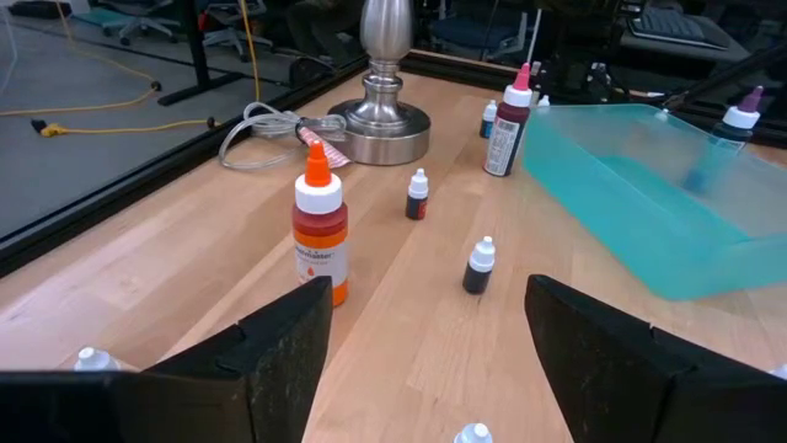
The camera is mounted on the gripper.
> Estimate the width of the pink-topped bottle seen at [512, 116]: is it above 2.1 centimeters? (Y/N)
Y
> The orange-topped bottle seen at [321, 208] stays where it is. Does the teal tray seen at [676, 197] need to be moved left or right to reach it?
left
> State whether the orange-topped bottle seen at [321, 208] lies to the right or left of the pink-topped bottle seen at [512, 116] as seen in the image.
left
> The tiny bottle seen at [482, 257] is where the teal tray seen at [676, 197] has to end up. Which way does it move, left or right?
left
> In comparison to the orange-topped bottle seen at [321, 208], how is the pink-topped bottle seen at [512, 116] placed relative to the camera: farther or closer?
farther
